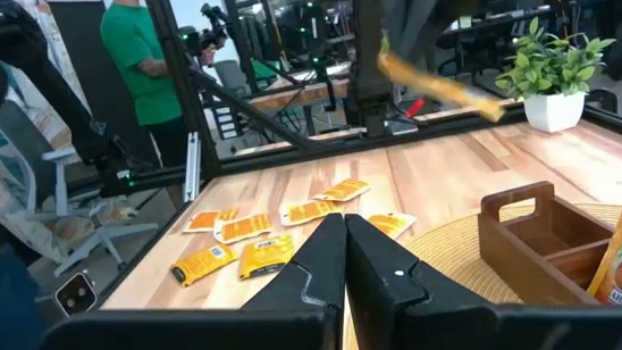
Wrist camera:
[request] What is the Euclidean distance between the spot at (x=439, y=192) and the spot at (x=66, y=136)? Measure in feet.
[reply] Roughly 9.8 feet in a straight line.
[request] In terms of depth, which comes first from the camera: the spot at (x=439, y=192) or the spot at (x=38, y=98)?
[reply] It looks like the spot at (x=439, y=192) is nearer.
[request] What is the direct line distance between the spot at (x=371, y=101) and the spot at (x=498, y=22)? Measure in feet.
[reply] 13.3 feet
